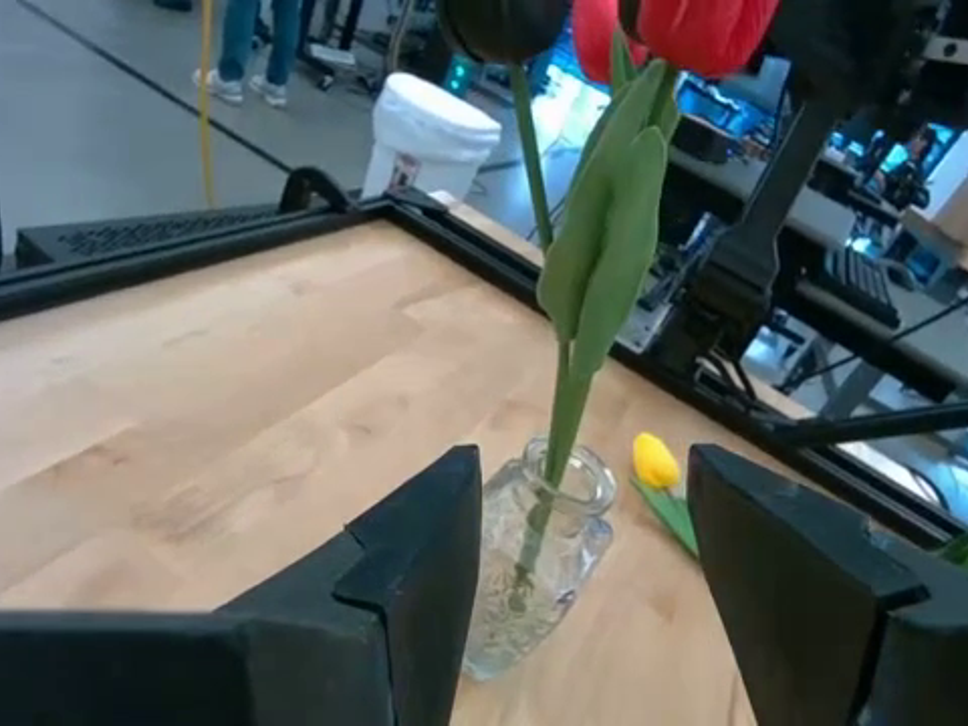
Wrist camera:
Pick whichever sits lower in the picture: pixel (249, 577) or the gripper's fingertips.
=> Pixel (249, 577)
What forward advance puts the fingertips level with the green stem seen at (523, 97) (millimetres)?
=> Approx. 95 millimetres
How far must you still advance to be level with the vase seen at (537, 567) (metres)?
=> Approx. 0.143 metres
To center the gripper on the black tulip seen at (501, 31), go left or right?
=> Left
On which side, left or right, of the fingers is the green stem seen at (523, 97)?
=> Left
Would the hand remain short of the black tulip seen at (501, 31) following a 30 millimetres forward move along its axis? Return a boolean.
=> True
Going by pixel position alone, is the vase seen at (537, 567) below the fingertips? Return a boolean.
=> True
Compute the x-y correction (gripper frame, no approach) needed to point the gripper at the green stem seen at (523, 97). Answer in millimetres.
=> 10 millimetres to the left, 64 millimetres up
